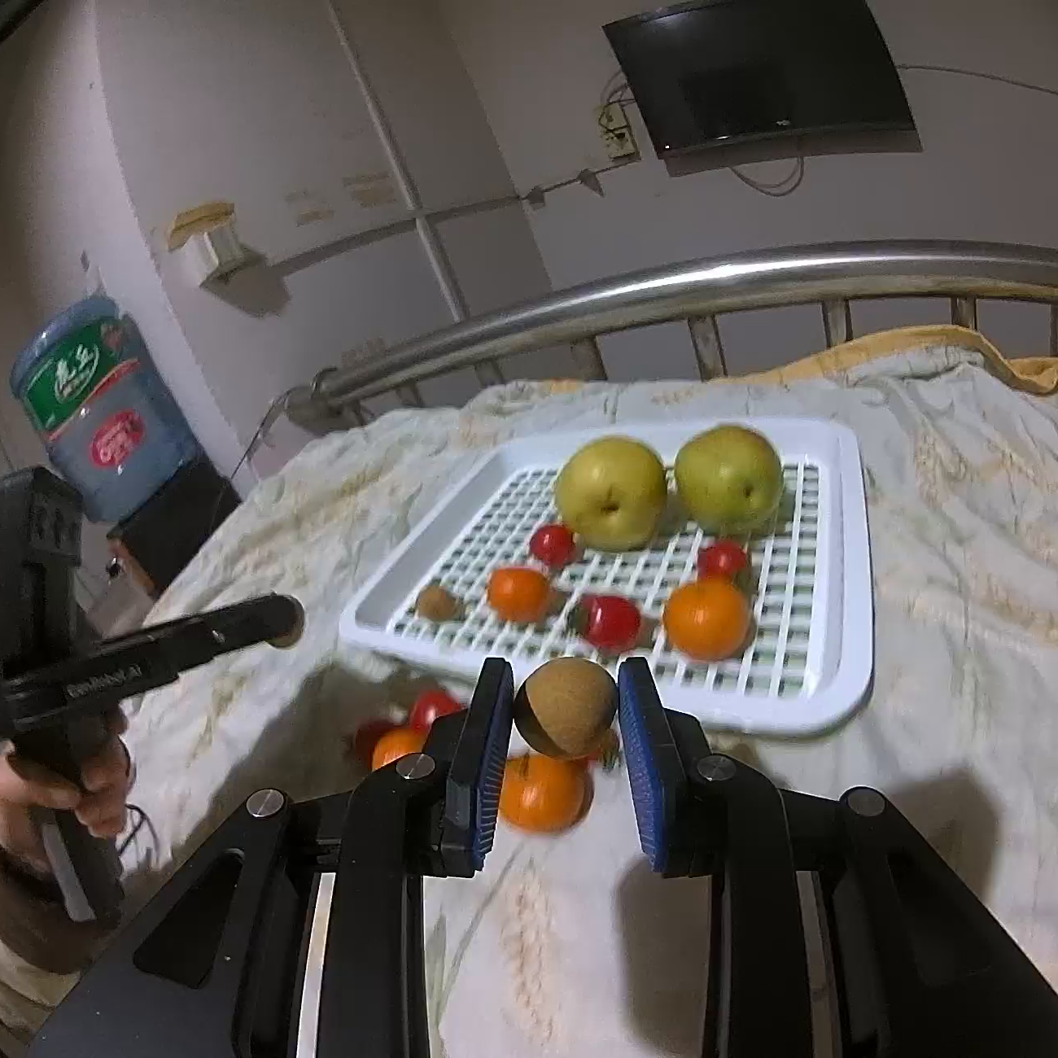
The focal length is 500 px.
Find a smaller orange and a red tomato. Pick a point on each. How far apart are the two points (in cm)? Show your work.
Smaller orange: at (706, 615), depth ~ 21.8 cm
Red tomato: at (552, 545), depth ~ 31.8 cm
Offset across the image ~ 7.7 cm
Depth offset = 31.8 - 21.8 = 10.0 cm
Distance = sqrt(offset across the image**2 + depth offset**2) = sqrt(7.7**2 + 10.0**2) = 12.6 cm
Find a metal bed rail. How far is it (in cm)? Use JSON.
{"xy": [832, 277], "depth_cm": 36.9}
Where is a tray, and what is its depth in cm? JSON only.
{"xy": [800, 677], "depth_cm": 20.7}
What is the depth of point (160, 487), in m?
0.67
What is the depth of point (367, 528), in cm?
48.4
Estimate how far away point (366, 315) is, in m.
0.91
